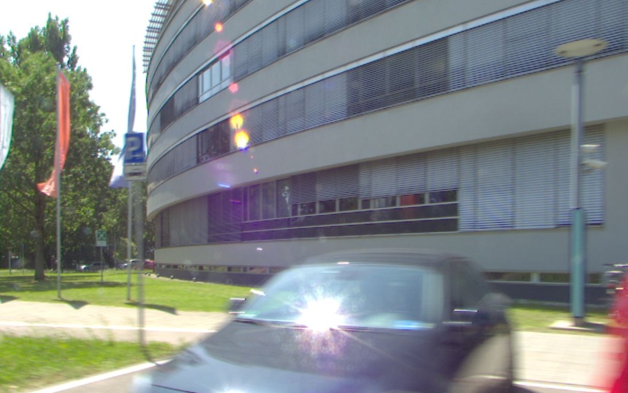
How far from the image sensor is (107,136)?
1088 inches

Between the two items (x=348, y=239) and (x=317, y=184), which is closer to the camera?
(x=348, y=239)

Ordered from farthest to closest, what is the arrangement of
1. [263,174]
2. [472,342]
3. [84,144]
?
[84,144]
[263,174]
[472,342]

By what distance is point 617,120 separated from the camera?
49.7 feet

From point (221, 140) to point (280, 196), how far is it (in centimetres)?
511

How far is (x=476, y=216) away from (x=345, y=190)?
223 inches

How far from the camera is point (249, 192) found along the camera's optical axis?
1087 inches

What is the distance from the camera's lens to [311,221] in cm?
2360

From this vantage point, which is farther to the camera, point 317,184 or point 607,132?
point 317,184

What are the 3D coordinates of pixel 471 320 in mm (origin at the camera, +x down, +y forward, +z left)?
(737, 3462, -970)

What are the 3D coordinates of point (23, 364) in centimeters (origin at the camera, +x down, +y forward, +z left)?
(205, 676, 373)

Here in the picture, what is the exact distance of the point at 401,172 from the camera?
20149 mm

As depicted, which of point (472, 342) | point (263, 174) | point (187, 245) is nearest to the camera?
point (472, 342)

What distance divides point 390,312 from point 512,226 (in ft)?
42.4

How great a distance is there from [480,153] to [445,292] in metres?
15.3

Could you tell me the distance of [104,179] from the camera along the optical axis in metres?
29.6

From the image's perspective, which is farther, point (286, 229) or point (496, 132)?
point (286, 229)

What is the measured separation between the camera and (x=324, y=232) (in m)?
22.8

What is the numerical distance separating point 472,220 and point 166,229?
27.9 metres

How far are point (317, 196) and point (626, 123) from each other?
11.3 metres

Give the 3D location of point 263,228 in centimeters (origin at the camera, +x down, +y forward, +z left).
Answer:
(144, 2623, 242)

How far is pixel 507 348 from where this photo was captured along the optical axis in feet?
16.5

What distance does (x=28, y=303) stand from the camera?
606 inches
